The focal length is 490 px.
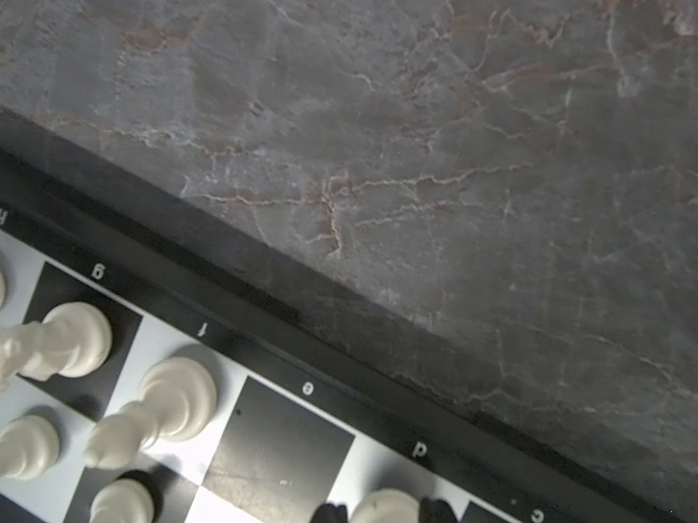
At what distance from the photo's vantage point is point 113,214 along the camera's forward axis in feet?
0.477

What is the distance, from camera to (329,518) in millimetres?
88

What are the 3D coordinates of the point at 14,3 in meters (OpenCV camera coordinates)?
(-0.100, -0.073, 0.153)

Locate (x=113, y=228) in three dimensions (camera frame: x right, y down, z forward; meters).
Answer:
(-0.064, -0.009, 0.139)

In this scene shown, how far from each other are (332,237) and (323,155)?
2.2cm

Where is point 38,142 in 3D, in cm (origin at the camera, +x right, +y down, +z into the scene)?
(-9.4, -3.4, 15.5)

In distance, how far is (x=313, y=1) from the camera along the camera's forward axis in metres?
0.135

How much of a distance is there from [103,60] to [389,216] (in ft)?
0.314

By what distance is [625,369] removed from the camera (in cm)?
12.8

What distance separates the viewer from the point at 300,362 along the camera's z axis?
0.415 ft

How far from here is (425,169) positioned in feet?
0.437

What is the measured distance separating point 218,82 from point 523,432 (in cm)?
12.6

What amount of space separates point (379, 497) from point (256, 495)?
34 millimetres

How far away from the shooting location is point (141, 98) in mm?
147

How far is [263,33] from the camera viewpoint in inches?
5.47

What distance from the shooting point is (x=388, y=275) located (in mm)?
138

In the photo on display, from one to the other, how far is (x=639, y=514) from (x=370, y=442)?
0.227 feet

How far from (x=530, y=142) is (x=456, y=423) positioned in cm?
7.1
